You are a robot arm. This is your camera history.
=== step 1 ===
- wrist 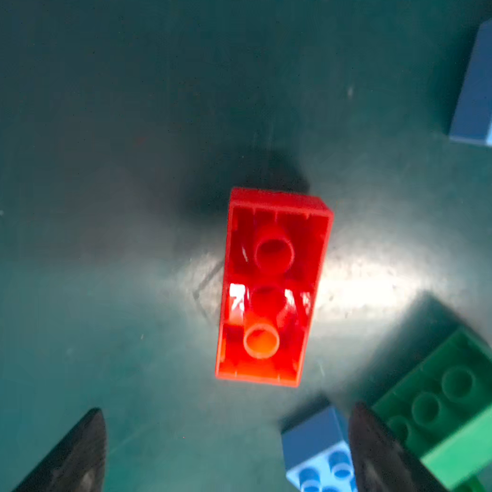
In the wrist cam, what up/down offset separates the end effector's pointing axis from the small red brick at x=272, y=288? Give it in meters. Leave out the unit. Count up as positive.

0.022

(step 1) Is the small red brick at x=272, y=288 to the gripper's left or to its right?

right

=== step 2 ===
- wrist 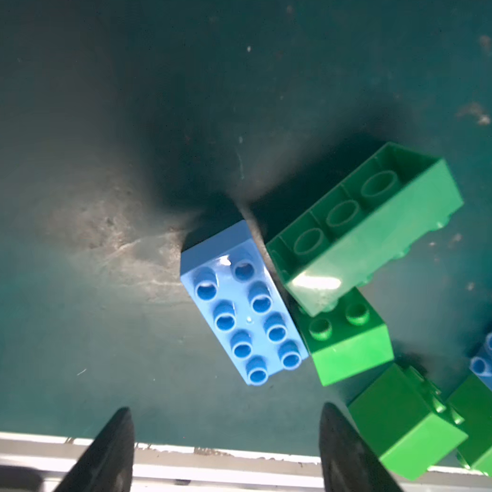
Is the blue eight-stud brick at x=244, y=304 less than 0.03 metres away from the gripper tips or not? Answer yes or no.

No.

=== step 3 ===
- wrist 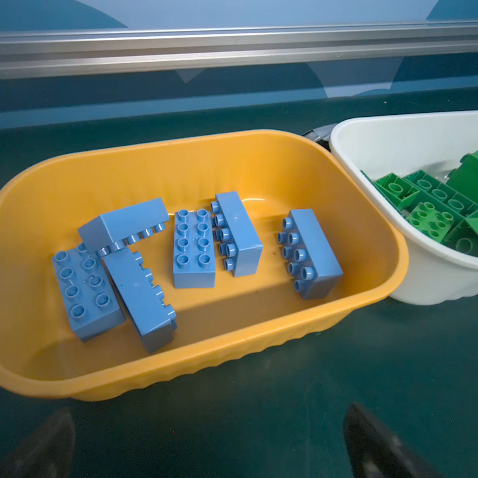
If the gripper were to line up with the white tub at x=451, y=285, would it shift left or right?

right

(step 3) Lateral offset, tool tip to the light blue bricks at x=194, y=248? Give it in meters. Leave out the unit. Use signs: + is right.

-0.008

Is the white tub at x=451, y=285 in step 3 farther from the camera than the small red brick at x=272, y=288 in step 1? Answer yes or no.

Yes.

